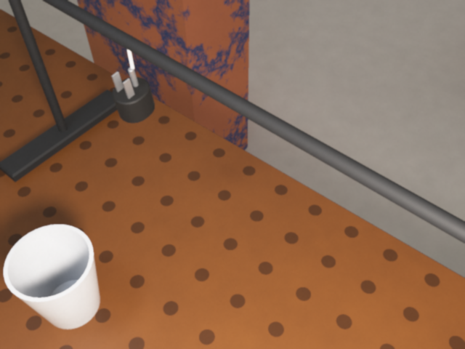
The depth at the cup at (x=53, y=273) is 46.8 centimeters.
In the real scene, the cup at (x=53, y=273) and the charger at (x=132, y=97) are separated by 18.2 centimeters, point to point.
The spot at (x=208, y=180) lies at roughly 56.3 centimeters from the camera.
The distance from the camera to the spot at (x=454, y=8) is 239.2 centimeters.
